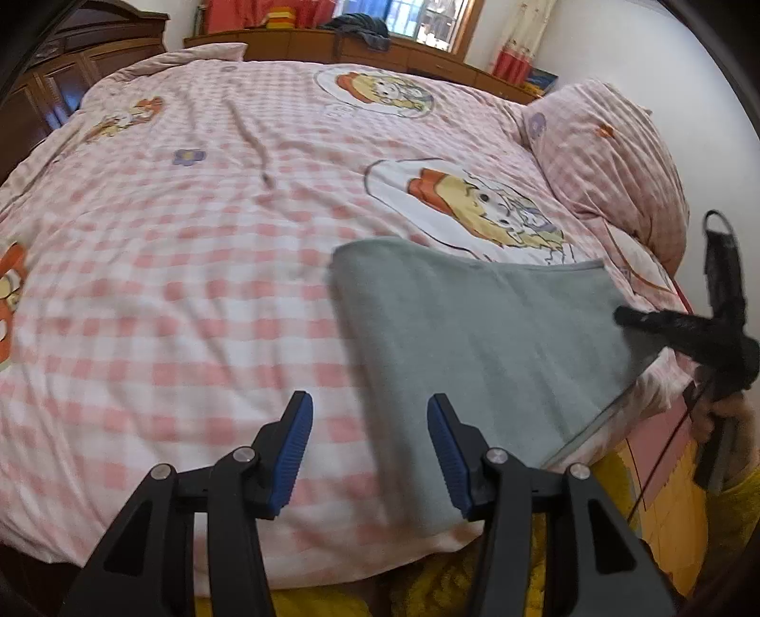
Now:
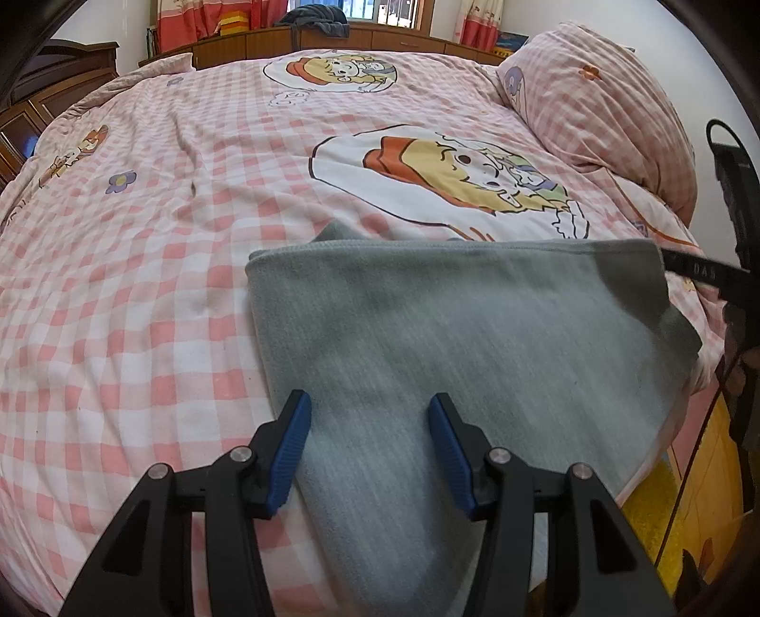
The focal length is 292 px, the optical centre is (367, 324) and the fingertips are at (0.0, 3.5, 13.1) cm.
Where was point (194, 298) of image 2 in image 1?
[291, 269]
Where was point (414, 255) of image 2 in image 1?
[458, 259]
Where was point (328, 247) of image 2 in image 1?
[400, 243]
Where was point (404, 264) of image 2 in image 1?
[451, 265]
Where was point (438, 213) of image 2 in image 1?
[463, 240]
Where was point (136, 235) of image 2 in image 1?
[223, 208]
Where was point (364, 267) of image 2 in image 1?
[422, 263]
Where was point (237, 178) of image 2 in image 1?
[305, 180]
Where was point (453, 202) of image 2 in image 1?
[473, 233]
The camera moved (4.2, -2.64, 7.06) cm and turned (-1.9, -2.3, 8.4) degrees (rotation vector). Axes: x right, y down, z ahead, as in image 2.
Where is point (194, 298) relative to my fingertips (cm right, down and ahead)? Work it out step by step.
In image 1: (291, 269)
Lens distortion: too large to triangulate
Depth by eye ~ 14.4 cm
Right of the camera ~ -9.8 cm
Down from the camera ~ -1.5 cm
From the fingertips = (right, down, depth) - fingertips = (-9.8, -1.5, 14.4) - (0.0, 3.5, 13.1) = (-9.8, -5.0, 1.3) cm
Between the fingers? no
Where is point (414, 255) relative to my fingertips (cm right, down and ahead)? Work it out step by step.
In image 1: (458, 259)
Lens distortion: too large to triangulate
Depth by eye ~ 15.1 cm
Right of the camera = (x - centre x) * depth / focal length = (414 - 367) * 15.1 / 292 = 2.4 cm
Down from the camera = (y - centre y) * depth / focal length = (255 - 324) * 15.1 / 292 = -3.6 cm
From the fingertips = (right, down, depth) - fingertips = (2.4, -3.6, 15.1) - (0.0, 3.5, 13.1) = (2.4, -7.1, 2.0) cm
Between the fingers? no
